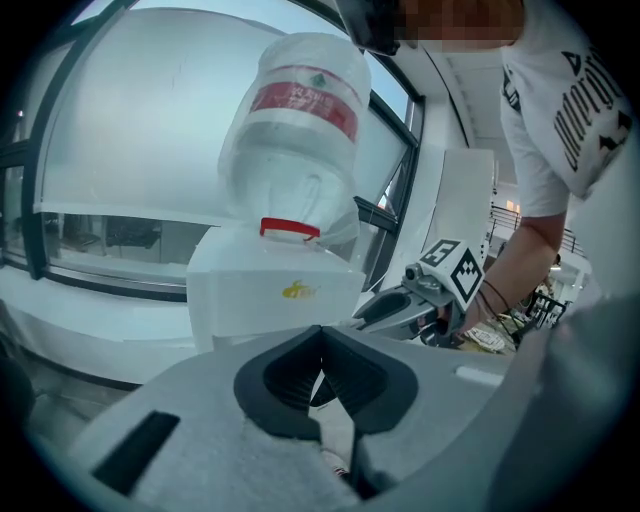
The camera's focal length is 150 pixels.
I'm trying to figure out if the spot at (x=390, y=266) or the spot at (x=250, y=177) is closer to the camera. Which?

It's the spot at (x=250, y=177).

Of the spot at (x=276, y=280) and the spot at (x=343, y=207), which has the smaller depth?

Should be the spot at (x=276, y=280).

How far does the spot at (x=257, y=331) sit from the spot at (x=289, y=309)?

2.3 inches or so.

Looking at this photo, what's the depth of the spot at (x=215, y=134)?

19.6 inches.

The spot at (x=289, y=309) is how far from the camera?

Estimated at 8.5 inches.

